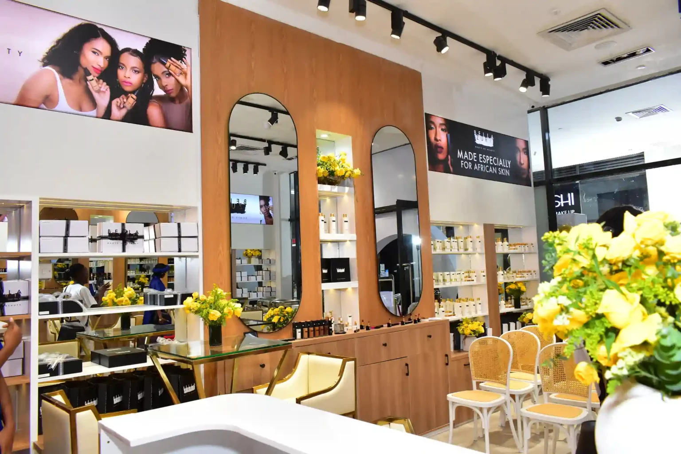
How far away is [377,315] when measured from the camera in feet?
17.5

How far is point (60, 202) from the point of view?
358 centimetres

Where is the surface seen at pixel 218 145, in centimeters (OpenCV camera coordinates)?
(-101, -68, 430)

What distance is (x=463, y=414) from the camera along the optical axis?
5.85 meters

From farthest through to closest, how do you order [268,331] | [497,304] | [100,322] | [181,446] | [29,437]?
[497,304] > [268,331] > [100,322] > [29,437] > [181,446]

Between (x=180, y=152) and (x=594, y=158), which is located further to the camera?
(x=594, y=158)

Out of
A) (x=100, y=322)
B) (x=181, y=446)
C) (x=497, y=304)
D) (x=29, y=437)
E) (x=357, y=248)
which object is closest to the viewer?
(x=181, y=446)

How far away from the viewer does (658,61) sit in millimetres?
6723

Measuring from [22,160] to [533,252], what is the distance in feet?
21.7

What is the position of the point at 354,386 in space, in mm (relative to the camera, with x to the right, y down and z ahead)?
(104, 1154, 3746)

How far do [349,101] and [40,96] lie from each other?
288 cm

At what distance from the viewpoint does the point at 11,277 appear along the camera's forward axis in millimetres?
3334

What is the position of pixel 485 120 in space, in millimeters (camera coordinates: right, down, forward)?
(2003, -1469, 7180)

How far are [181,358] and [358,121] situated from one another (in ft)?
10.8

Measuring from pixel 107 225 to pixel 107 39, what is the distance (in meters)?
1.36

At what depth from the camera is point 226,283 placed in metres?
4.21

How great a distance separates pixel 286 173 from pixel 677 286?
3.90m

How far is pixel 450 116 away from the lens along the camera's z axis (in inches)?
261

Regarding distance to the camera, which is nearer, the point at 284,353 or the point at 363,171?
the point at 284,353

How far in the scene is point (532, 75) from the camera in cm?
683

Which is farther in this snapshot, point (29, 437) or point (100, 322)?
point (100, 322)

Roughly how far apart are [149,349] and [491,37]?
4978 mm

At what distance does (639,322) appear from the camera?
1.03 meters
